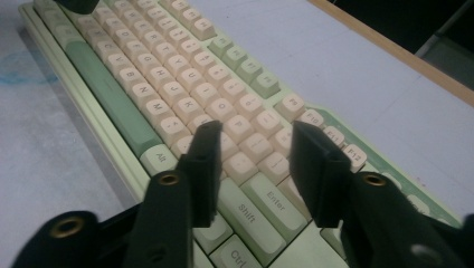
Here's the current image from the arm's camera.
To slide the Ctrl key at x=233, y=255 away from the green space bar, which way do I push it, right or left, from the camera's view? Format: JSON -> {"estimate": "right"}
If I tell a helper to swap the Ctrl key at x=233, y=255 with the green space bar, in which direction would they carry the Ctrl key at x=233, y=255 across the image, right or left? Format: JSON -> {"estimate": "left"}
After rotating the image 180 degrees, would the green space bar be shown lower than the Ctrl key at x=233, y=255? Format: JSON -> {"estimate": "yes"}
